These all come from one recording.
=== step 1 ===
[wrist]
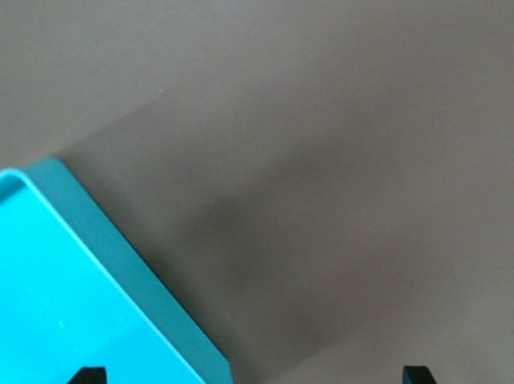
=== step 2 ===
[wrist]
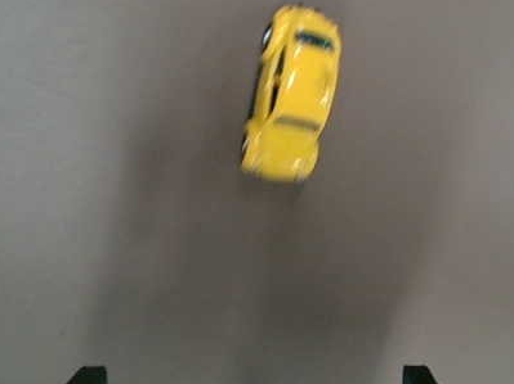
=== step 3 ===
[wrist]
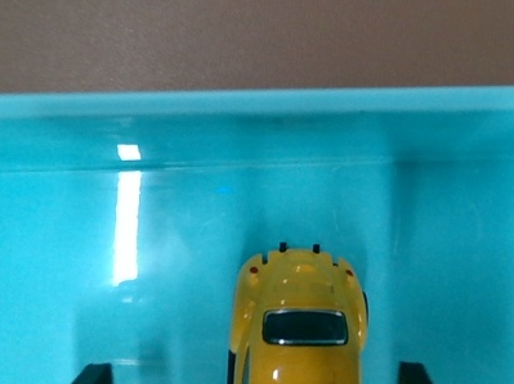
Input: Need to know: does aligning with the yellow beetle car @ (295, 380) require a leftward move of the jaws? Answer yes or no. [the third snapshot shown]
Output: No.
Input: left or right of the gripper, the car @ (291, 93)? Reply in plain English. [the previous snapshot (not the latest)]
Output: Right, that's it.
